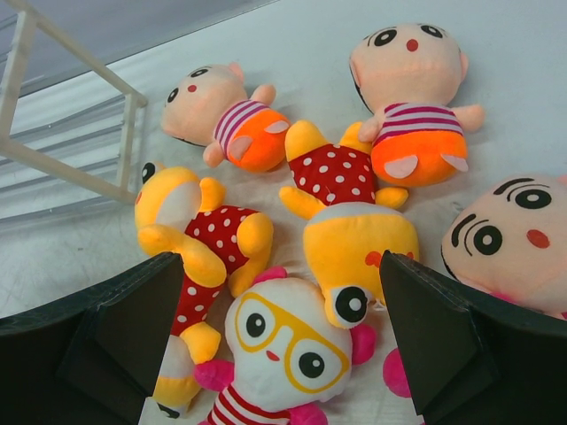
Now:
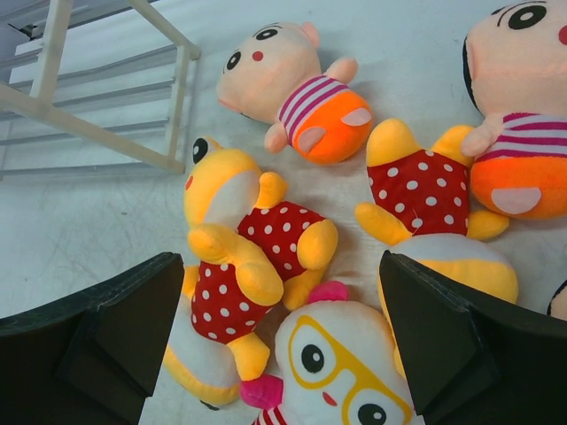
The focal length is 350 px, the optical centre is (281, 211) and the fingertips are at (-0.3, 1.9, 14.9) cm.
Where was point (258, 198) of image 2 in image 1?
[201, 204]
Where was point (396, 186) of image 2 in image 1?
[311, 172]
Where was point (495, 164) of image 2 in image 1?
[384, 143]
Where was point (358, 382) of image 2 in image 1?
[296, 335]
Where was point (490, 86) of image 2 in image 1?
[371, 87]
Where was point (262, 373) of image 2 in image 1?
[214, 356]
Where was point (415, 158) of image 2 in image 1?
[325, 149]
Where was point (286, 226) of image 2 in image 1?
[226, 221]
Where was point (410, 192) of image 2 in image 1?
[322, 174]
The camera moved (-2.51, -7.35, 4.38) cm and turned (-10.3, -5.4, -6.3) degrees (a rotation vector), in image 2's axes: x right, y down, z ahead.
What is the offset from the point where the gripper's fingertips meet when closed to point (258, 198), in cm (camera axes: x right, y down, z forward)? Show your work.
In image 1: (201, 204)
Lens distortion: small
With the camera's turn undone = (201, 204) rotated by (10.3, 5.4, 6.3) degrees = (238, 134)
Parallax in y = 134 - 198 = -64 px
Pixels from centre = 134 - 211 = -77 px
Depth = (focal length · move down - pixels from centre · move ahead) / parallax = (350 · (-7.35) - (-77) · 4.38) / (-64) = (-2572.5 - (-337.26)) / (-64) = -2235.24 / (-64) = 34.9 cm
Right of the camera = (x - centre x) · depth / focal length = (258 - 281) · 34.9 / 350 = -2.3 cm
Down from the camera = (y - centre y) · depth / focal length = (198 - 211) · 34.9 / 350 = -1.3 cm
Offset = (right, down, depth) - fingertips = (-2.3, -1.3, 34.9) - (-0.3, 1.9, 14.9) = (-2.0, -3.2, 20.0) cm
Would closing now pinch that exact spot? no
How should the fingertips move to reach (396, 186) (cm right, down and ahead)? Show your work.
In image 1: (311, 172)
Lens distortion: small
With the camera's turn undone = (311, 172) rotated by (10.3, 5.4, 6.3) degrees = (354, 111)
Parallax in y = 111 - 186 = -75 px
Pixels from centre = 111 - 211 = -100 px
Depth = (focal length · move down - pixels from centre · move ahead) / parallax = (350 · (-7.35) - (-100) · 4.38) / (-75) = (-2572.5 - (-438)) / (-75) = -2134.5 / (-75) = 28.5 cm
Right of the camera = (x - centre x) · depth / focal length = (396 - 281) · 28.5 / 350 = 9.4 cm
Down from the camera = (y - centre y) · depth / focal length = (186 - 211) · 28.5 / 350 = -2.0 cm
Offset = (right, down, depth) - fingertips = (9.4, -2.0, 28.5) - (-0.3, 1.9, 14.9) = (9.7, -3.9, 13.6) cm
Would closing now pinch that exact spot? no
